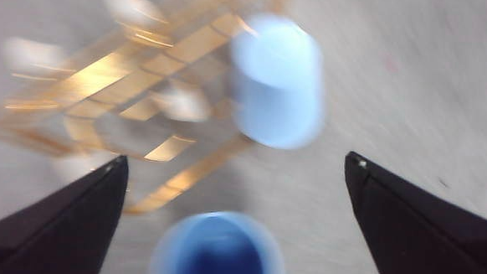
The axial distance from the jaws to the pale blue cup @ <278, 88> is 14.9 centimetres.
The sideways correction needed to align the end effector with the pale blue cup @ <278, 88> is 3.0 centimetres to the right.
